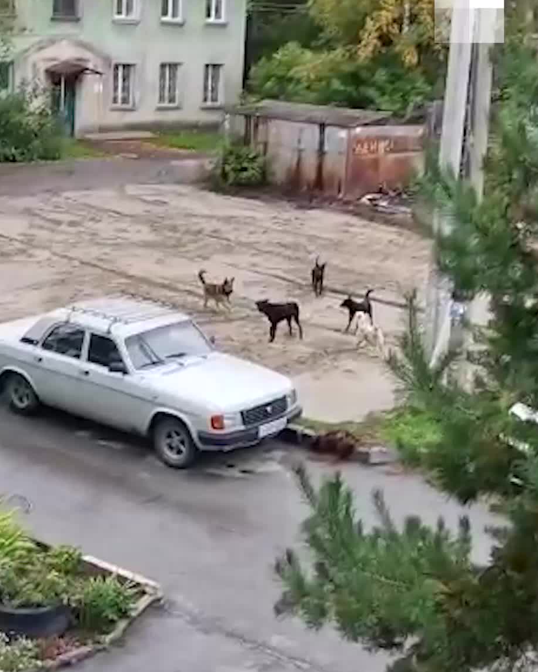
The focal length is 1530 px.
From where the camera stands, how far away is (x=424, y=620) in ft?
21.9

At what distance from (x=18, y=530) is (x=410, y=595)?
6.60 m

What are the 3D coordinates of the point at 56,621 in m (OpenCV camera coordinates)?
(-1.66, 2.23, 11.96)

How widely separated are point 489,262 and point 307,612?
1839 millimetres

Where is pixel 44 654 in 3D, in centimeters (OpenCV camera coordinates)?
(-170, 241, 1160)

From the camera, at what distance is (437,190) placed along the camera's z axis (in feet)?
21.1

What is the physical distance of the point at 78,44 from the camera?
44834mm

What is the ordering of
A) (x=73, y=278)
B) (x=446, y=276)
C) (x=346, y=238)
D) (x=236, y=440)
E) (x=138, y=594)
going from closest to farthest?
(x=446, y=276), (x=138, y=594), (x=236, y=440), (x=73, y=278), (x=346, y=238)

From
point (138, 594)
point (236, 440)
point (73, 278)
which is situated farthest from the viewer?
point (73, 278)

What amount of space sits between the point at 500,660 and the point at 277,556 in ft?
22.7

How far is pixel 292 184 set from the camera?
3571 centimetres

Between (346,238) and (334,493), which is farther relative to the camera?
(346,238)

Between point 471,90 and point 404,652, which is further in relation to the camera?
point 471,90

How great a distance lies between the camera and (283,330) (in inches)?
881

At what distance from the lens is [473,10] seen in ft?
56.1

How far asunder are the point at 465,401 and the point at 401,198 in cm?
2786

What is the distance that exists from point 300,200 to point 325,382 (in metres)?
15.6

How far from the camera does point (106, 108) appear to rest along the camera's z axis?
45.9 meters

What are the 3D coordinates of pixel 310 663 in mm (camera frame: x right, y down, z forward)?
(318, 2529, 11843)

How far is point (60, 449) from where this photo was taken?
16.9 meters

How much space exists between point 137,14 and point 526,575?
4131 centimetres

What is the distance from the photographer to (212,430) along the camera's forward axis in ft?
52.5

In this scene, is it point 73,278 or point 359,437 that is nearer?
point 359,437
